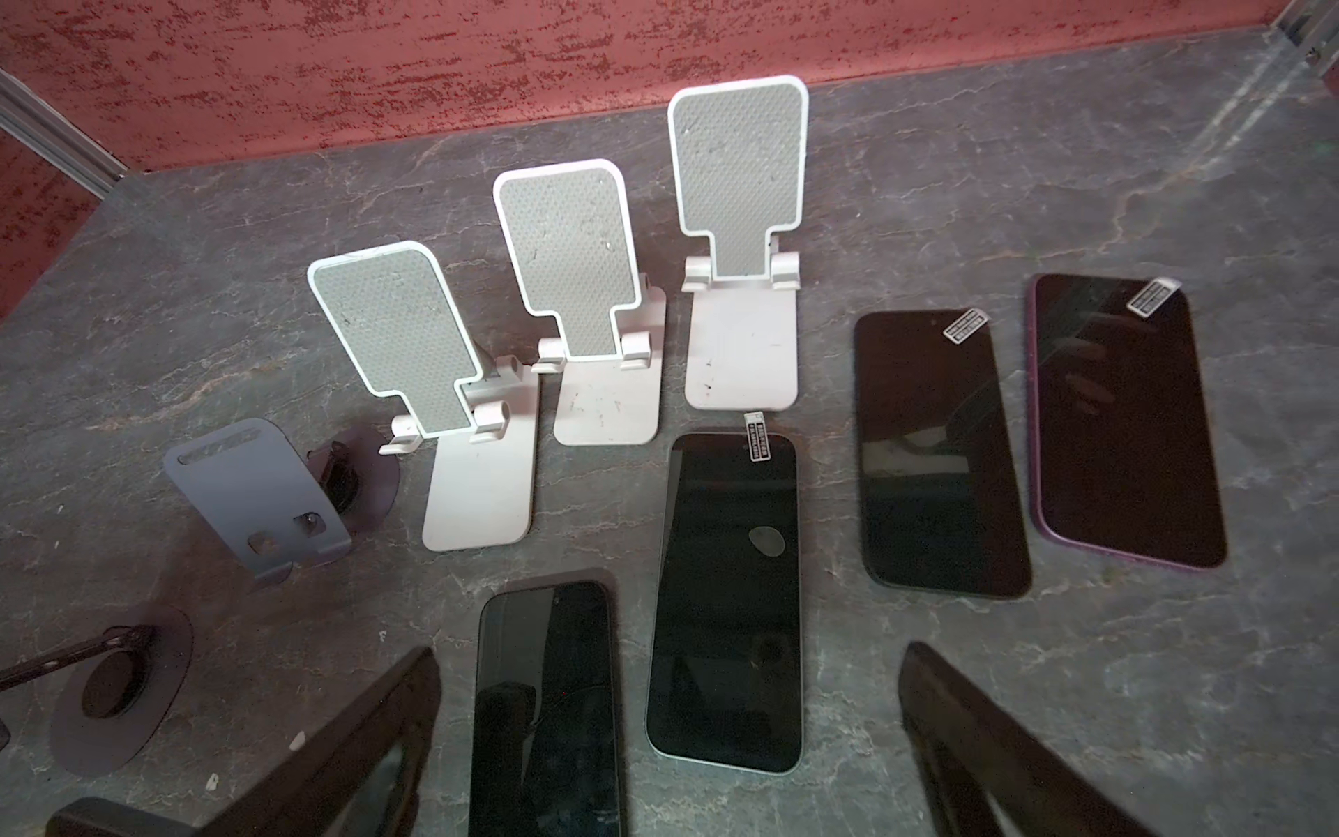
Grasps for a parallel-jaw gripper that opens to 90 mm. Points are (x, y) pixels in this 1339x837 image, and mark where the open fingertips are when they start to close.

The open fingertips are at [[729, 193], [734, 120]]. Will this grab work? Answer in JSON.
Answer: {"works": true}

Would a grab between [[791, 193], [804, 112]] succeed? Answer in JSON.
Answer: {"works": true}

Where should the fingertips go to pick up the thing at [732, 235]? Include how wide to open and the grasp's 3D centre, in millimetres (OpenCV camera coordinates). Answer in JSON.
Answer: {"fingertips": [[656, 169], [824, 151]], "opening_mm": 83, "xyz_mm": [38, -115, 237]}

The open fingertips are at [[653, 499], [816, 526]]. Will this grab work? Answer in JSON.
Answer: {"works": true}

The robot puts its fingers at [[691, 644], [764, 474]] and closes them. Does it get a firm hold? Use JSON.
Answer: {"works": false, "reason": "too_narrow"}

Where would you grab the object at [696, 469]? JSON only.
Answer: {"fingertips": [[651, 559], [814, 585]]}

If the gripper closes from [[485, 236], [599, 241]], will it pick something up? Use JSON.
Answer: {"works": false, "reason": "slips"}

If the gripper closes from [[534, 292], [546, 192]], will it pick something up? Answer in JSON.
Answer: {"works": true}

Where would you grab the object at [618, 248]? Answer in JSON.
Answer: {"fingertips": [[495, 237], [655, 214]]}

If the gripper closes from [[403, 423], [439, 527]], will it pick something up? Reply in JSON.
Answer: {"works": false, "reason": "finger_hits_object"}

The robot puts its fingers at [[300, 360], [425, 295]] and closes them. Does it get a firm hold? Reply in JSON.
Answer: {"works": false, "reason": "finger_hits_object"}

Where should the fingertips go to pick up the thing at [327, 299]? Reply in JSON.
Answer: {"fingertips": [[327, 333], [483, 287]]}

